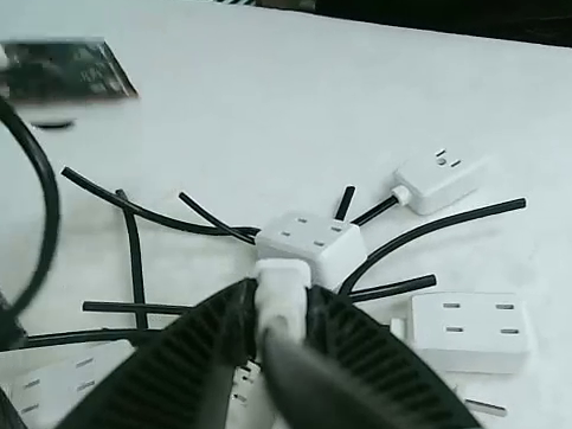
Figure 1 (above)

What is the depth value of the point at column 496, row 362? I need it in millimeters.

221

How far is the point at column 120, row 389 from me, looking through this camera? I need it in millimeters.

91

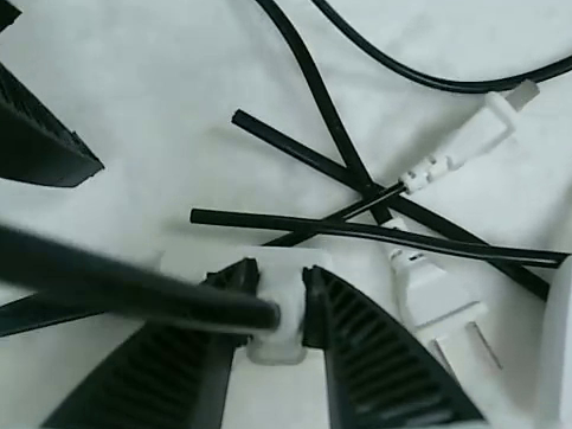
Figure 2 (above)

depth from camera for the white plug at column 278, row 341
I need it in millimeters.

123

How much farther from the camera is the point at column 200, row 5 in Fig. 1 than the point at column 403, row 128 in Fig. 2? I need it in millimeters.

342

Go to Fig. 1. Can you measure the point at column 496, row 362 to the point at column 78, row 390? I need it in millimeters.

179

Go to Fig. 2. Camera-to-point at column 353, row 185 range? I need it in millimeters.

173

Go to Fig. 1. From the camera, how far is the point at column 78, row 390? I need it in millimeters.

237

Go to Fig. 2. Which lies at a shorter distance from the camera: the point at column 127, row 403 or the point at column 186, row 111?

point at column 127, row 403

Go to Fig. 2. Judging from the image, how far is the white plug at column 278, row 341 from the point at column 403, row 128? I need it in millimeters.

93

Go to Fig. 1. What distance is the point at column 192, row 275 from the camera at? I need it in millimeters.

279

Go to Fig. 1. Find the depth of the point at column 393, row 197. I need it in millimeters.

297

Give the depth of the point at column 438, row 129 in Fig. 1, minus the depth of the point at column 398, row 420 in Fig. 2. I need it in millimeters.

264

